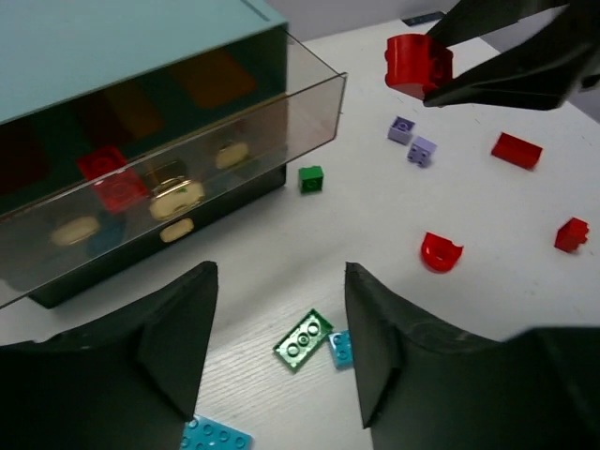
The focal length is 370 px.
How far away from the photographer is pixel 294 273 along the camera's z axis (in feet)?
1.478

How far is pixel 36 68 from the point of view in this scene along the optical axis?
28.4 cm

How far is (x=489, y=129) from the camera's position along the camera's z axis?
602 millimetres

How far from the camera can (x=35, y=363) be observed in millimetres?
46

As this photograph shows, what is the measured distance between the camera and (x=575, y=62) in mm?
169

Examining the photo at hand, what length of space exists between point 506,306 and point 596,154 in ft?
1.122

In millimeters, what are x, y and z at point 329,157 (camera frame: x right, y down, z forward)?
(55, -107, 557)

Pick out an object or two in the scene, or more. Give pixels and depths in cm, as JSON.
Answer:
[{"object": "tabletop", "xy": [375, 211], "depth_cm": 50.5}, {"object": "green brick", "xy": [302, 338], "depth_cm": 40.0}]

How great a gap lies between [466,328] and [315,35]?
0.609 meters

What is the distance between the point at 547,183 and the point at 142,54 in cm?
56.3

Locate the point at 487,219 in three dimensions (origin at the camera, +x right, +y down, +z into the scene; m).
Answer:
(0.266, -0.012, 0.502)

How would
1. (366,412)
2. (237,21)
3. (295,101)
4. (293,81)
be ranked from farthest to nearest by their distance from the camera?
(293,81), (237,21), (295,101), (366,412)

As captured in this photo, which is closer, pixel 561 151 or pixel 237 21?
pixel 237 21

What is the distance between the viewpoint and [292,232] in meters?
0.483

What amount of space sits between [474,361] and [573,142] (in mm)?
719

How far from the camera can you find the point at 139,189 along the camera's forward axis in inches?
9.92

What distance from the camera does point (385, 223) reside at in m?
0.494

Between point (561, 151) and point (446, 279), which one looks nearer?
point (446, 279)
